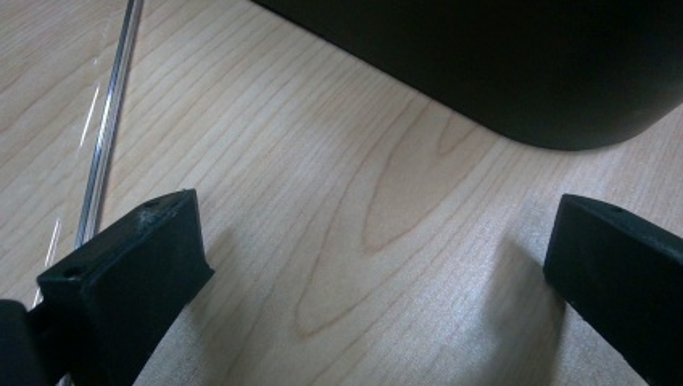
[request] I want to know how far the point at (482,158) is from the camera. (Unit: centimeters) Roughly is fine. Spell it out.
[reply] eleven centimetres
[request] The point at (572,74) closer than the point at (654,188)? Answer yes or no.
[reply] yes
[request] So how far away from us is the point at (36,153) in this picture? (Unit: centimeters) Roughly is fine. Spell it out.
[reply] eleven centimetres
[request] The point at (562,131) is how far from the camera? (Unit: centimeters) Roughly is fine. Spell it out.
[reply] ten centimetres
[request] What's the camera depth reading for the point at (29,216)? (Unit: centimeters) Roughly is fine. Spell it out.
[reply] ten centimetres
